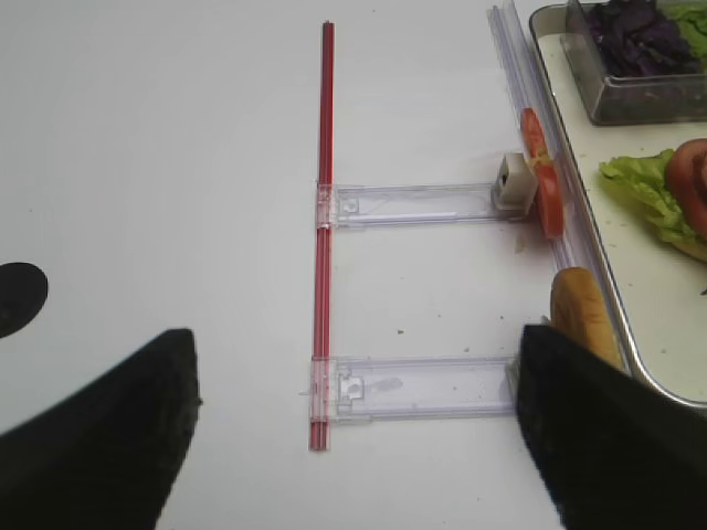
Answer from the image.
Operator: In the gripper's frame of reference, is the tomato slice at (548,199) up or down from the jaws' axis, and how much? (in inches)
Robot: 1.1 down
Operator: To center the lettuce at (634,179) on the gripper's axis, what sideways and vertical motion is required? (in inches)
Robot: 7.8 right and 1.2 down
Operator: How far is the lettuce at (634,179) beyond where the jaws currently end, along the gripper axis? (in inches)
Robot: 10.6
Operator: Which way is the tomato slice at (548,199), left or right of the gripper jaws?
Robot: right
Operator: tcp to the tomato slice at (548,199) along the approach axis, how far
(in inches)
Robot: 8.5
